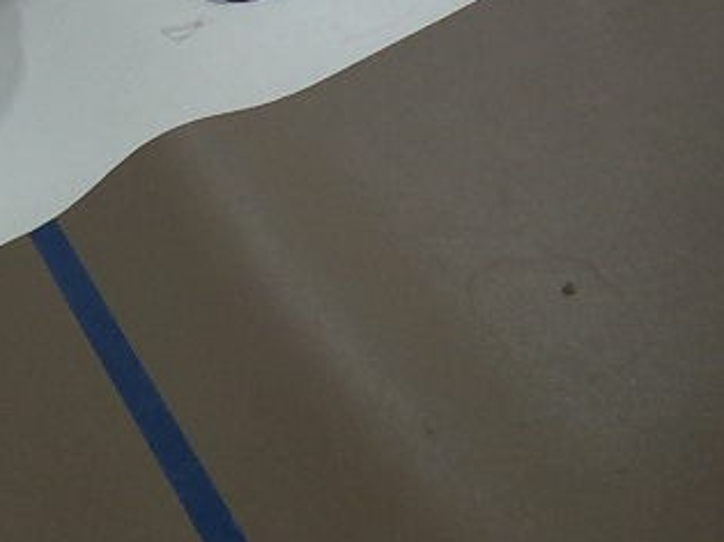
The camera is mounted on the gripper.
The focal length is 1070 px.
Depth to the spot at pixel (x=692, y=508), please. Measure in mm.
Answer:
275 millimeters
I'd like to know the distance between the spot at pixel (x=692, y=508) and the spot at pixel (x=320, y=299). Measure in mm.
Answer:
118 millimeters
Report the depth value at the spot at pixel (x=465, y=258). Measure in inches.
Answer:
12.9 inches
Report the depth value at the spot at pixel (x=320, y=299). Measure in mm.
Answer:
321 millimeters
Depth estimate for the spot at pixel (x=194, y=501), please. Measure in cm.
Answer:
28.3 centimeters
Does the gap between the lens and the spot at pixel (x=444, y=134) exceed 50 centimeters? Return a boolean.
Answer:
false
